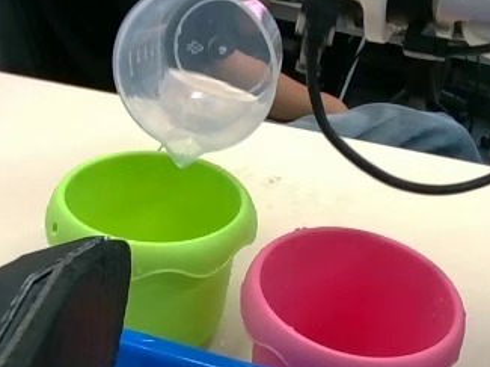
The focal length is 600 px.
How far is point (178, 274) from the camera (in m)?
0.308
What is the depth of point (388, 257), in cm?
34.0
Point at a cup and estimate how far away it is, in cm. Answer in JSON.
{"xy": [186, 277], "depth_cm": 31.2}
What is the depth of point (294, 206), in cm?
56.8
